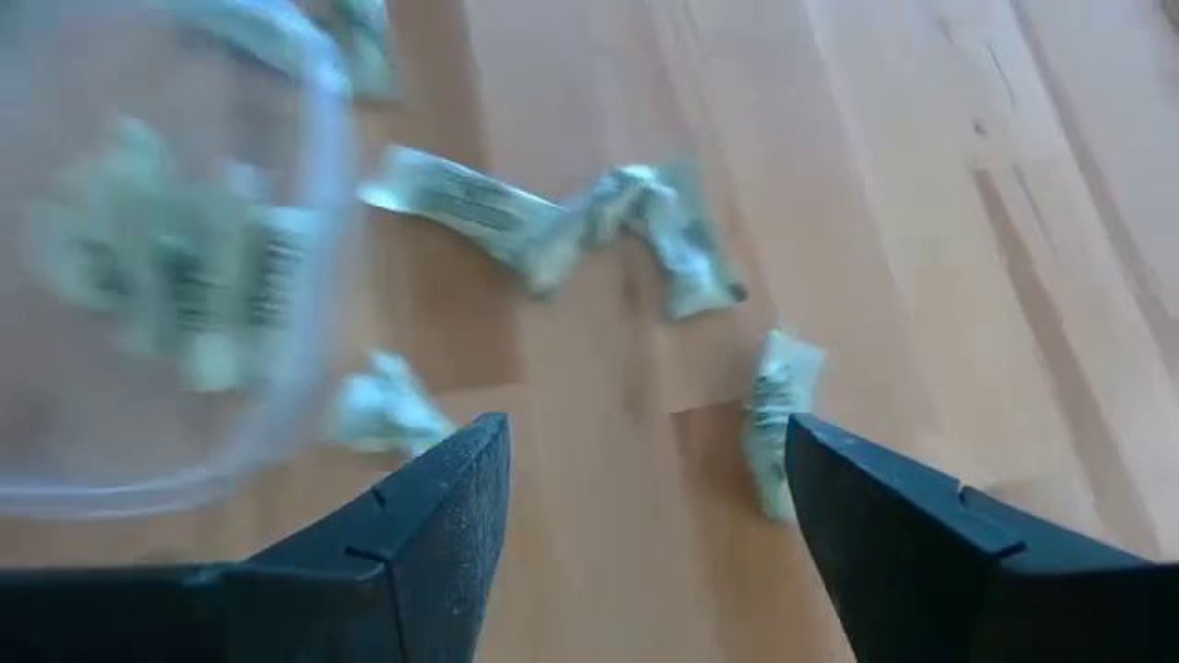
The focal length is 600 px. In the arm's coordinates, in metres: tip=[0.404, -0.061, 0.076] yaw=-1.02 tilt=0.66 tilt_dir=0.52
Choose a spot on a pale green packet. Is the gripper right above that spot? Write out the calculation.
Pale green packet: at (793, 360)
Going straight down, the gripper lands at: (624, 471)
Error right in the picture ≈ 0.058 m
Error up in the picture ≈ 0.037 m
Picture right, in the arm's axes = (cos(yaw), sin(yaw)) = (cos(-1.02), sin(-1.02)) = (0.523, -0.852)
Picture up, in the arm's axes = (-sin(yaw), cos(yaw)) = (0.852, 0.523)
Move = error right · picture right + error up · picture up = 0.058 · (0.523, -0.852) + 0.037 · (0.852, 0.523) = (0.062, -0.030) m
Target = tip + move = (0.404, -0.061) + (0.062, -0.030) = (0.466, -0.091) m
Length of the move = √(0.062² + (-0.030)²) = 0.069 m
Lined up (within 0.02 m)? 0.069 ≥ 0.02, so no
